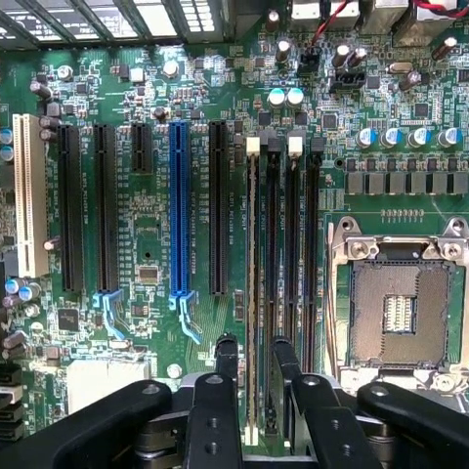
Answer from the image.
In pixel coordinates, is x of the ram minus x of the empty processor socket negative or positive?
Negative
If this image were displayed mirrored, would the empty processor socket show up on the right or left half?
Left
